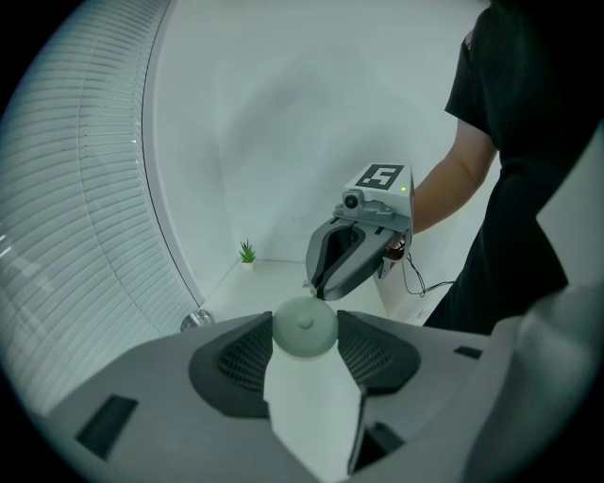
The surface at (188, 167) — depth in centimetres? 35.2 cm from the camera.
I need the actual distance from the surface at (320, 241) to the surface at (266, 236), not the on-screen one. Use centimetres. Roughly 47.6 cm.
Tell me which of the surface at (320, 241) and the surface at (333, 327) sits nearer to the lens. The surface at (333, 327) sits closer.
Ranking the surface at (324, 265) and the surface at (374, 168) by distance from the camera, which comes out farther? The surface at (374, 168) is deeper.
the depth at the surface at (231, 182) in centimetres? Approximately 52.2 cm.
